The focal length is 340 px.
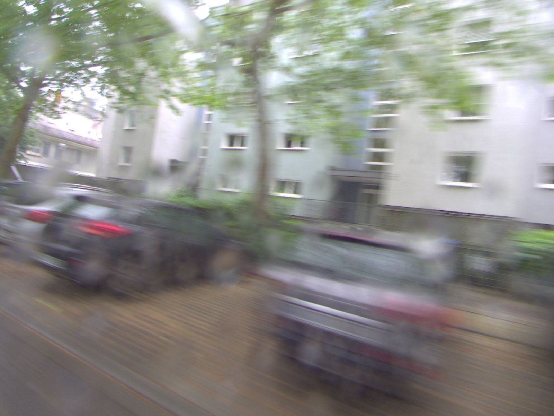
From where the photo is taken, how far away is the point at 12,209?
656 centimetres

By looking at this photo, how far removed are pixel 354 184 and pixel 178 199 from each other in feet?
33.7

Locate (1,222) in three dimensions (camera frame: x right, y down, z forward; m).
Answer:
(-5.37, 0.27, 6.79)

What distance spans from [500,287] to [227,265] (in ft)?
33.4

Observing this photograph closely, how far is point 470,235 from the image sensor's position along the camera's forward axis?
492 inches

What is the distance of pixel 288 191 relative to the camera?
20676 millimetres

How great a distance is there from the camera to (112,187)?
68.3ft

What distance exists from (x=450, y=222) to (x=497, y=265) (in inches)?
91.7

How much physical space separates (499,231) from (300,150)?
12.1 metres

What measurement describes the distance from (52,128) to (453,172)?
38410mm

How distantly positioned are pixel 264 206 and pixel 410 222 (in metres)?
5.60

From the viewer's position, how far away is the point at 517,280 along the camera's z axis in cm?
972

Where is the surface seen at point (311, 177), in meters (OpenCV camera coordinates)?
(2.00, -1.67, 19.64)

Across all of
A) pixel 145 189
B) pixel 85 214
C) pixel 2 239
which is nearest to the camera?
pixel 85 214

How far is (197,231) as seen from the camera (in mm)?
7113

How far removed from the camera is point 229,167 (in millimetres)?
23013

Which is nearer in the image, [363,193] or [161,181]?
[363,193]

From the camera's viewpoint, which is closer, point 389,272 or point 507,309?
point 389,272

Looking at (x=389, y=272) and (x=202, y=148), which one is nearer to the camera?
(x=389, y=272)

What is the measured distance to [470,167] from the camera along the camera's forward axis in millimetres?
14552

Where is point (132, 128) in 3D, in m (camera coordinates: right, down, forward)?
(-11.00, -5.80, 26.52)

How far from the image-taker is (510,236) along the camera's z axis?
11330 millimetres

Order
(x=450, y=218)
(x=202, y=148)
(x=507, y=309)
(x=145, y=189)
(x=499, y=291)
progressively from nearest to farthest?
(x=507, y=309) < (x=499, y=291) < (x=450, y=218) < (x=145, y=189) < (x=202, y=148)
